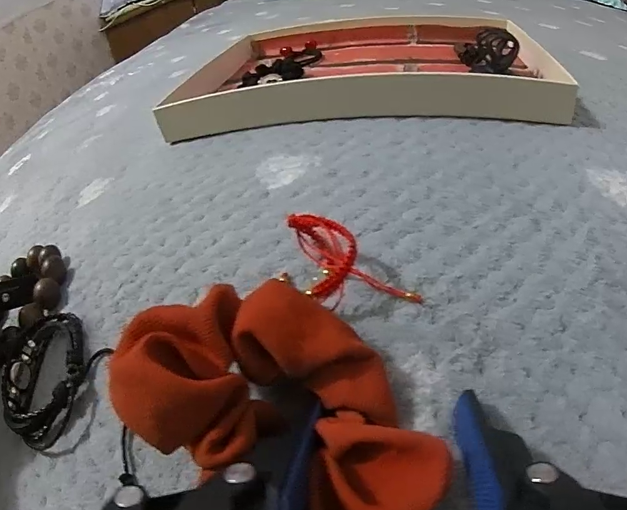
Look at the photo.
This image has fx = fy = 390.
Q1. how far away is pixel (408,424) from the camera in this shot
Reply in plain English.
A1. From where the picture was taken, pixel (408,424) is about 4.4 inches away.

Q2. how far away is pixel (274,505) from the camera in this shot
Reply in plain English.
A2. From where the picture was taken, pixel (274,505) is about 2.6 inches away.

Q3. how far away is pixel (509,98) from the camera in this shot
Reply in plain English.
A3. From where the picture was taken, pixel (509,98) is about 8.9 inches away.

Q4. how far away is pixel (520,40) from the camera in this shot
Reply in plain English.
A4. From where the picture was taken, pixel (520,40) is about 13.0 inches away.

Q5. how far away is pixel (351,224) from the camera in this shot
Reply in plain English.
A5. From where the picture was taken, pixel (351,224) is about 7.3 inches away.

